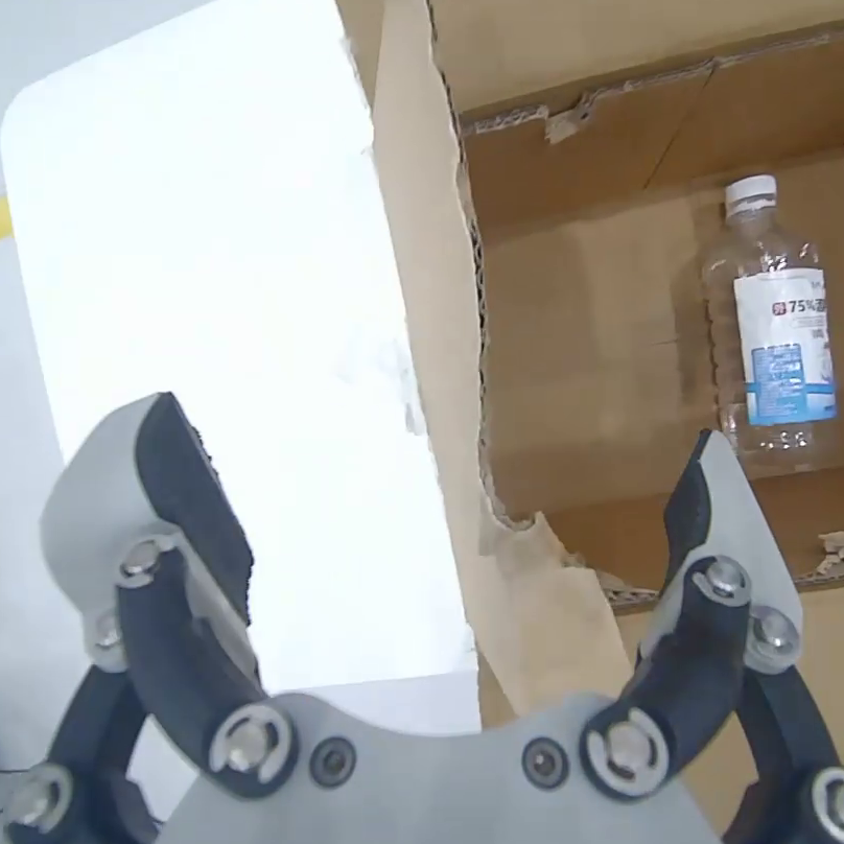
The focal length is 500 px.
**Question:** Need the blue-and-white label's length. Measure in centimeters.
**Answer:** About 9.2 centimetres.

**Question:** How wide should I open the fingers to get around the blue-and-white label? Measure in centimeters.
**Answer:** About 5.4 centimetres.

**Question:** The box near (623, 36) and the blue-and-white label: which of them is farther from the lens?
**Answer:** The blue-and-white label.

